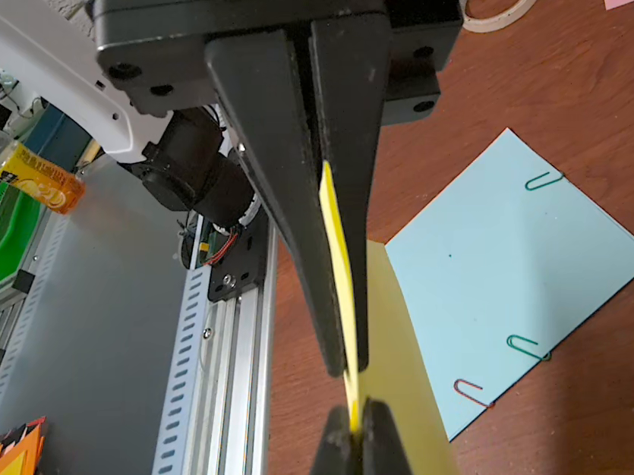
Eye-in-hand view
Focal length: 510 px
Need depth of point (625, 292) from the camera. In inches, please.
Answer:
About 11.8 in
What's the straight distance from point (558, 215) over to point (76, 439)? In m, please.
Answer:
About 0.527 m
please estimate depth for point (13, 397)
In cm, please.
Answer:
About 72.2 cm
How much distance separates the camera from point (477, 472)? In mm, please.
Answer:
About 320 mm
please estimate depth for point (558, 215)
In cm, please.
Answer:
About 34.2 cm
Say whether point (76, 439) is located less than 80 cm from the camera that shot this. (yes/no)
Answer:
Yes
